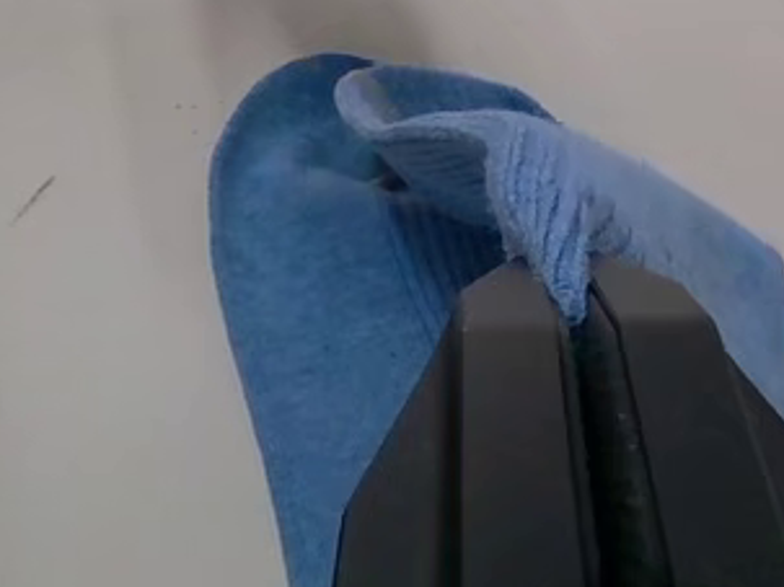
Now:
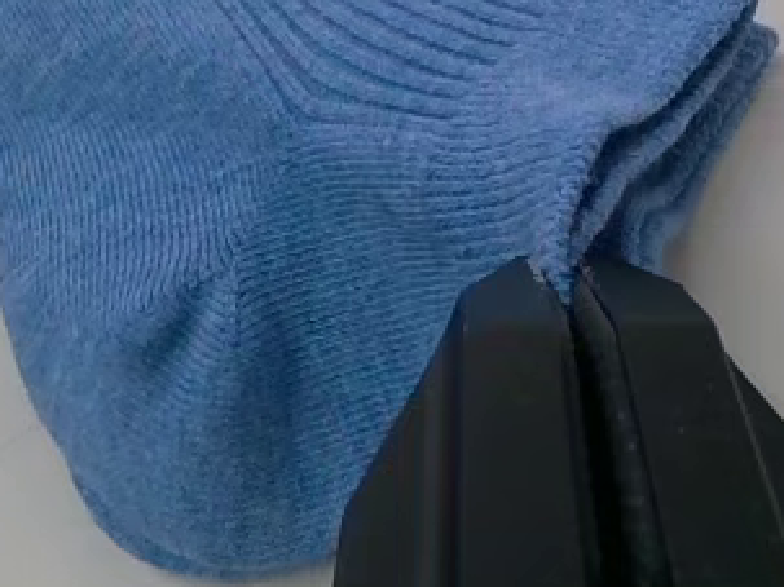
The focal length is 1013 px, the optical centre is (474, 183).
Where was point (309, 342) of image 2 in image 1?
out of view
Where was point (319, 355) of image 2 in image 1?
out of view
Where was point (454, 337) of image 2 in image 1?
on the gripper
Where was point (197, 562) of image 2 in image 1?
out of view
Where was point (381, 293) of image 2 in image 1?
out of view
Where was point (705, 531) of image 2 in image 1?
on the gripper
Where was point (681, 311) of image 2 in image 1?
on the gripper
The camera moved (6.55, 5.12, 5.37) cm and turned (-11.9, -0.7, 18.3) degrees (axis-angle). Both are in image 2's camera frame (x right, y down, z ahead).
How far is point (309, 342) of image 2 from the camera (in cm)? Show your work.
In image 1: out of view, so can't triangulate
Depth ≈ 11.4 cm
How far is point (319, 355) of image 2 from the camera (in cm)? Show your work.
In image 1: out of view, so can't triangulate
Depth ≈ 11.4 cm
